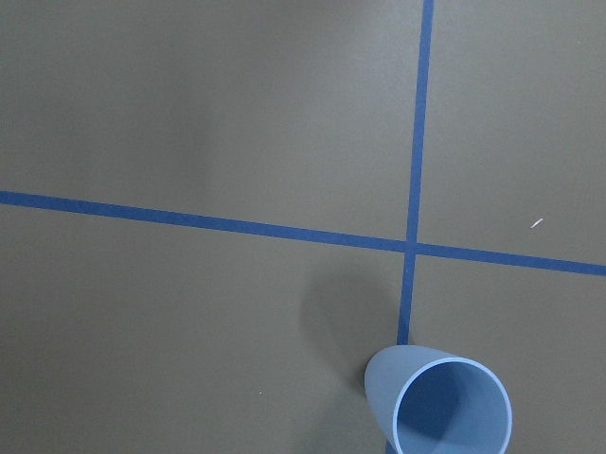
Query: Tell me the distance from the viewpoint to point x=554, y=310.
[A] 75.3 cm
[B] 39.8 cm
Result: [B]
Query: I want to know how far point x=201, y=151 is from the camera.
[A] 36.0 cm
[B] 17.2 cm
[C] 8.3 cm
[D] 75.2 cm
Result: [A]
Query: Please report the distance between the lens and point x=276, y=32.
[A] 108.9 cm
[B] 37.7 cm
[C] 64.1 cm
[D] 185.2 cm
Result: [B]
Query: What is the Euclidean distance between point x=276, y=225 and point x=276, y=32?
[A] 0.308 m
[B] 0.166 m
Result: [B]
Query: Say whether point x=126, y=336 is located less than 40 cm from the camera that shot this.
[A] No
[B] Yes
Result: [B]
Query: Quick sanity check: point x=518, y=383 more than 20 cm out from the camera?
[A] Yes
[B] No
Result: [A]
